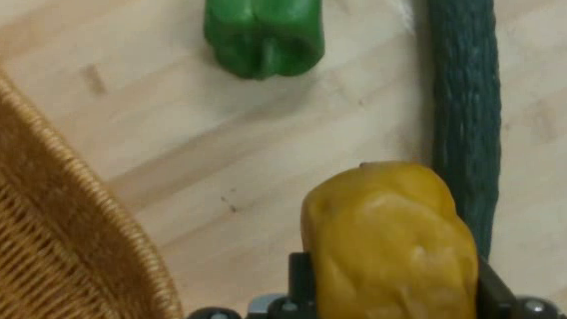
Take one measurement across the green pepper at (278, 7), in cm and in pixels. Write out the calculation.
Actual size ≈ 5.7 cm
Edges: (205, 7), (321, 7)
Size in the image = 321 − 205 = 116 px
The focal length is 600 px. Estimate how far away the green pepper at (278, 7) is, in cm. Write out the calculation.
Distance = focal length × actual size / size in the image = 600 × 5.7 / 116 = 29.5 cm
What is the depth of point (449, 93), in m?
0.312
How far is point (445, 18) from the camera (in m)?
0.314
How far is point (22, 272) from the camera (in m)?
0.322
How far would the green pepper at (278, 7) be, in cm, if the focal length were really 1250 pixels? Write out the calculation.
Distance = focal length × actual size / size in the image = 1250 × 5.7 / 116 = 61.4 cm
